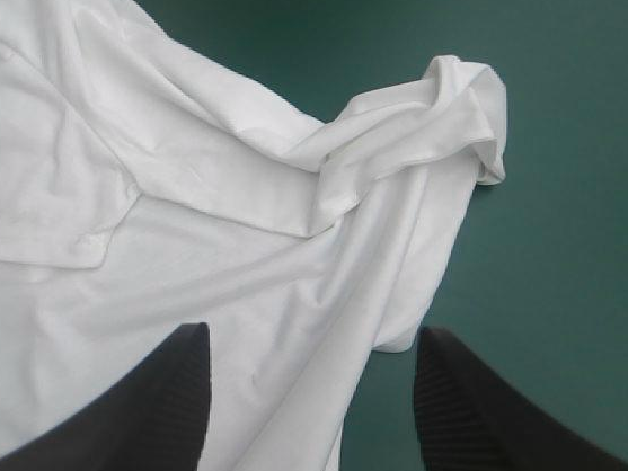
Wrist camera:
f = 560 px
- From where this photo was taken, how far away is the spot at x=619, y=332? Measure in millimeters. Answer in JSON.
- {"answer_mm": 356}
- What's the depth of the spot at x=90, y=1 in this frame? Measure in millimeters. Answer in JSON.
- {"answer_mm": 404}
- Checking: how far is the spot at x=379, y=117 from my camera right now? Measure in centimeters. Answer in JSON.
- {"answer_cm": 34.4}
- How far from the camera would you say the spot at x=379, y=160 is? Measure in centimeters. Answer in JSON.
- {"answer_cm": 34.7}
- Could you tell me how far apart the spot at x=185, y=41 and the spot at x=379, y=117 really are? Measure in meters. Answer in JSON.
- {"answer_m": 0.166}
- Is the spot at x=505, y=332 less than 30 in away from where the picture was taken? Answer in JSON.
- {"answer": true}
